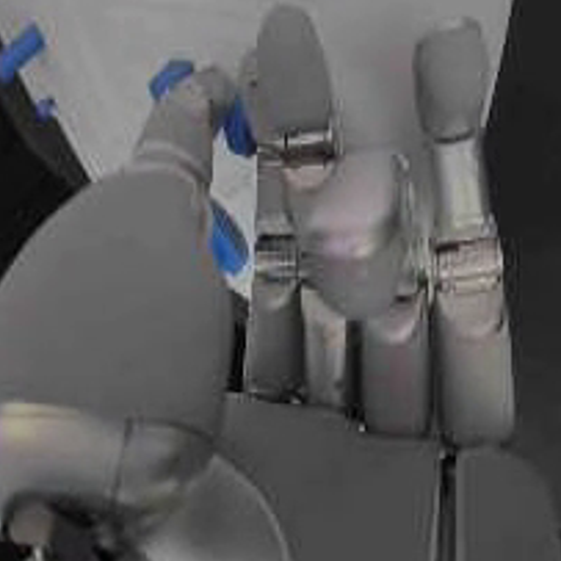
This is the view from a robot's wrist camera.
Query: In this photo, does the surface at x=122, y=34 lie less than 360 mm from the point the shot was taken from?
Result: yes
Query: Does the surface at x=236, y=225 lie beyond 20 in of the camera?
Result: no
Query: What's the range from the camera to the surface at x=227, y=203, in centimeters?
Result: ~20.4 cm
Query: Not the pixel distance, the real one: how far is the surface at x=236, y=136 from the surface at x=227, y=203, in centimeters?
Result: ~7.4 cm
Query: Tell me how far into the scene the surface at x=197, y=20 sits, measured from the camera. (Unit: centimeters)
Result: ~11.3 cm
